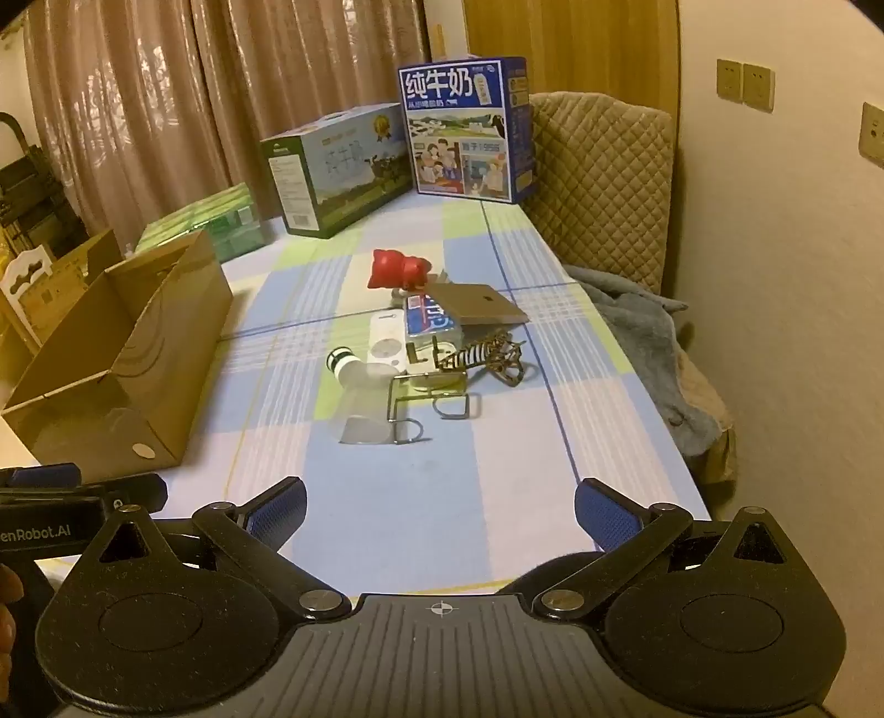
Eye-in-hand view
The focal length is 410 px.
Compared with the carton near (468,110), is the red figurine the object that calls for a narrower grip from the robot hand? Yes.
Which would take fewer copies to span the length of a table: the red figurine or the carton near (468,110)? The carton.
